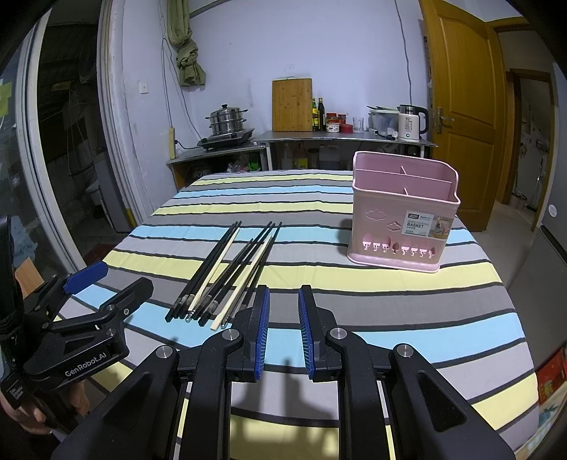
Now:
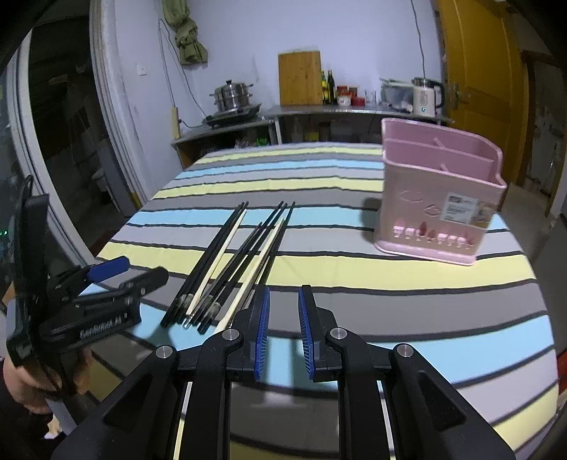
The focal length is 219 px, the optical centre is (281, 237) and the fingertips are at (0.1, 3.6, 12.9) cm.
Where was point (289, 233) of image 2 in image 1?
[276, 248]
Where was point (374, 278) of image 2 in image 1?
[346, 282]
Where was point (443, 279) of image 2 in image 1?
[407, 283]
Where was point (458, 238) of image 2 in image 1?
[420, 249]
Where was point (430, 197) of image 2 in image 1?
[392, 216]
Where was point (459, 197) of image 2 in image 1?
[416, 214]
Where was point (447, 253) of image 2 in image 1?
[411, 262]
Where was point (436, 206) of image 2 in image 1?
[397, 223]
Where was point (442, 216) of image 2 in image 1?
[402, 230]
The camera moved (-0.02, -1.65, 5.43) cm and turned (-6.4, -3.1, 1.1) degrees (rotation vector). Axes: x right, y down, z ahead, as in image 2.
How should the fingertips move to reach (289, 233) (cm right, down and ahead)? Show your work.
Same point in image 1: (276, 248)
Lens distortion: small
With the camera's turn undone = (276, 248) rotated by (6.4, 3.1, -1.1) degrees = (288, 223)
Shift in y = 223 - 233 = -10 px
Pixels from centre = 223 - 237 = -14 px
Depth = (focal length * move down - pixels from centre * move ahead) / shift = (219 * (-1.65) - (-14) * 5.43) / (-10) = (-361.35 - (-76.02)) / (-10) = -285.33 / (-10) = 28.5 cm
Right of the camera = (x - centre x) * depth / focal length = (289 - 281) * 28.5 / 219 = 1.0 cm
Down from the camera = (y - centre y) * depth / focal length = (233 - 237) * 28.5 / 219 = -0.5 cm
Offset = (right, down, depth) - fingertips = (1.0, -0.5, 28.5) - (0.1, 3.6, 12.9) = (0.9, -4.1, 15.6) cm
Would the fingertips close on that exact spot? no
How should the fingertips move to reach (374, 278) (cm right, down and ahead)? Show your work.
Same point in image 1: (346, 282)
Lens distortion: small
With the camera's turn undone = (346, 282) rotated by (6.4, 3.1, -1.1) degrees = (359, 256)
Shift in y = 256 - 278 = -22 px
Pixels from centre = 256 - 237 = 19 px
Depth = (focal length * move down - pixels from centre * move ahead) / shift = (219 * (-1.65) - 19 * 5.43) / (-22) = (-361.35 - 103.17) / (-22) = -464.52 / (-22) = 21.1 cm
Right of the camera: about 9.7 cm
Down from the camera: about 4.3 cm
Offset = (right, down, depth) - fingertips = (9.7, 4.3, 21.1) - (0.1, 3.6, 12.9) = (9.6, 0.7, 8.2) cm
Would the fingertips close on that exact spot? no
